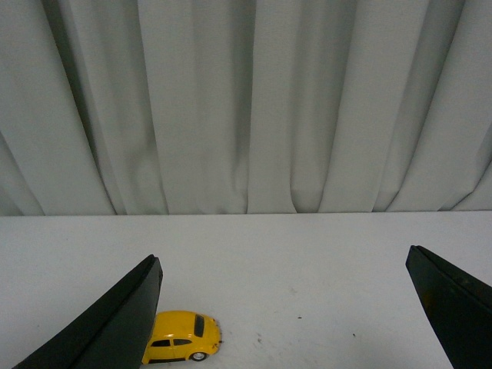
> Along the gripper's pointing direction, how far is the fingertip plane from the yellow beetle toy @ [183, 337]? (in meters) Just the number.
0.111
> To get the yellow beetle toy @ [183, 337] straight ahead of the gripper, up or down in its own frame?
down
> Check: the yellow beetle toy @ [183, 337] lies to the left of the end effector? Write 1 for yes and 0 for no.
1
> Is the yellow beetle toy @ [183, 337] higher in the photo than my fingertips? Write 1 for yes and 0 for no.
0
